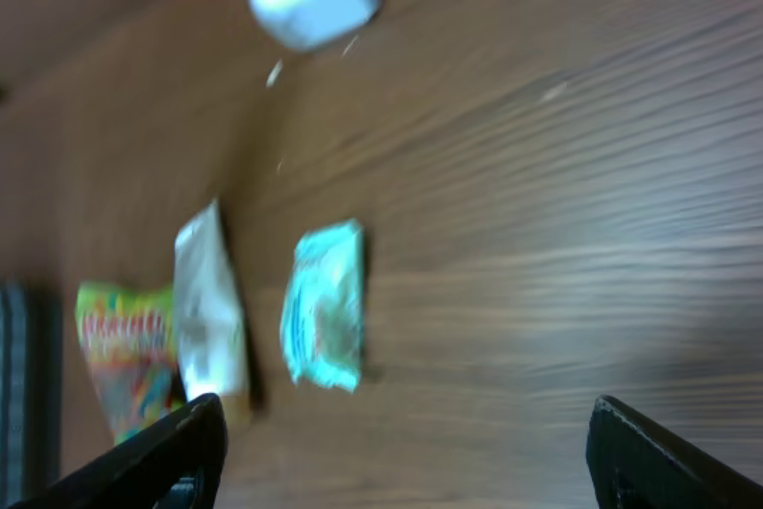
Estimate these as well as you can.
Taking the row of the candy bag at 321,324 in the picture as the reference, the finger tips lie below it.
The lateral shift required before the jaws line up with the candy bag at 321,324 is 6.3 cm to the left.
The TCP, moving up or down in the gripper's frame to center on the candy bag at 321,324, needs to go 12.1 cm down.
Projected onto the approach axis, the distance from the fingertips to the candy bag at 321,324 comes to 21.8 cm.
